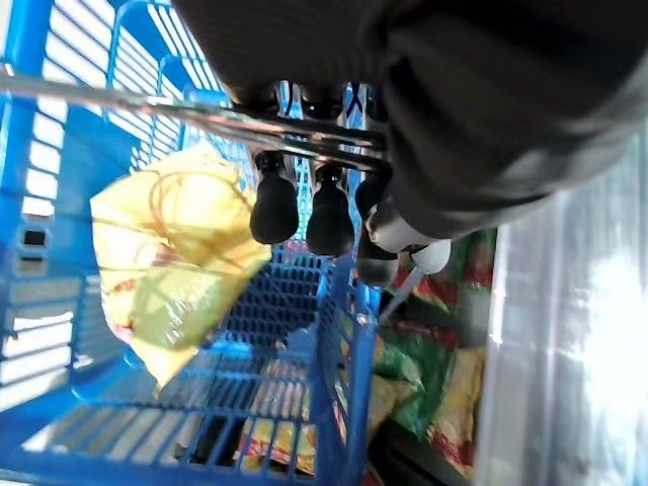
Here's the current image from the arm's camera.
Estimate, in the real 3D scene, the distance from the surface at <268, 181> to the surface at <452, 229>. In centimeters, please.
7.8
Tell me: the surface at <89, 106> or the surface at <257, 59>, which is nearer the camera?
surface at <257, 59>
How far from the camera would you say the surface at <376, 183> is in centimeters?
12.4
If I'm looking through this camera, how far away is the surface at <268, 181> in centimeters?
12.8
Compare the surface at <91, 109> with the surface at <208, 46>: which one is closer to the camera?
surface at <208, 46>
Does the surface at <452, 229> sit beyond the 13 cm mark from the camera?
no
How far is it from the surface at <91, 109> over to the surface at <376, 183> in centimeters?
27.7
